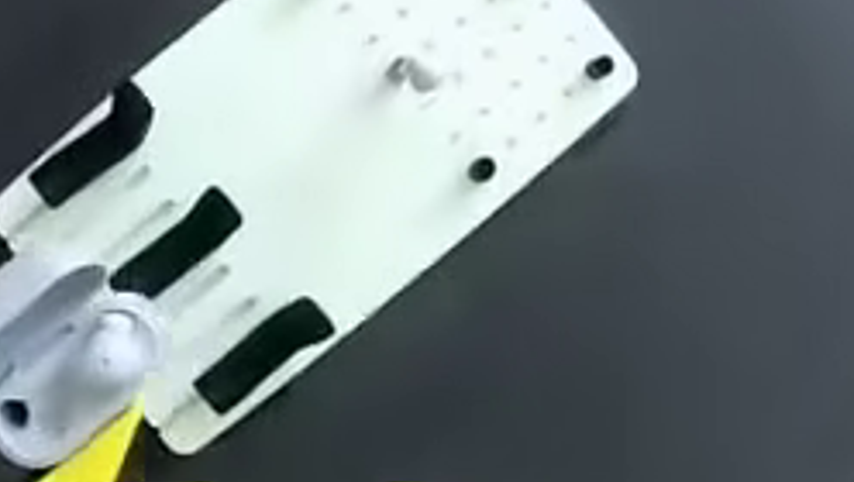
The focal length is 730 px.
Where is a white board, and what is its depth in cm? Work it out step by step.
Location: (346, 160)
Opposite edges: (207, 19), (419, 272)
Apparent span = sqrt((419 - 207)**2 + (272 - 19)**2) = 330 px
Real span ~ 15.7 cm
Depth = focal length * real span / apparent span = 730 * 15.7 / 330 = 34.7 cm
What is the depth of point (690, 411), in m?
0.352
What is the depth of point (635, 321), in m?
0.349
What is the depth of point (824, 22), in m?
0.345
